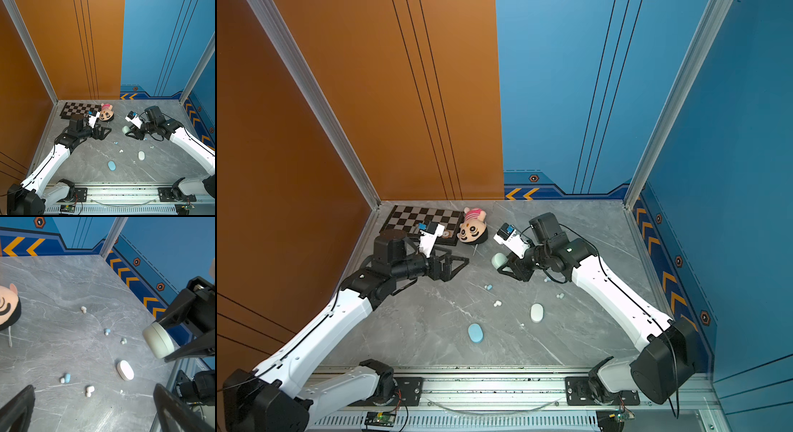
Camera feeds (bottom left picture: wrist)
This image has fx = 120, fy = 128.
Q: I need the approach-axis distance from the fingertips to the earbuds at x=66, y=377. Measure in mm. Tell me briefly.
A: Looks like 153mm.
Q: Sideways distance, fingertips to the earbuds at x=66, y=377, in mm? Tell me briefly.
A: 69mm to the left, roughly.
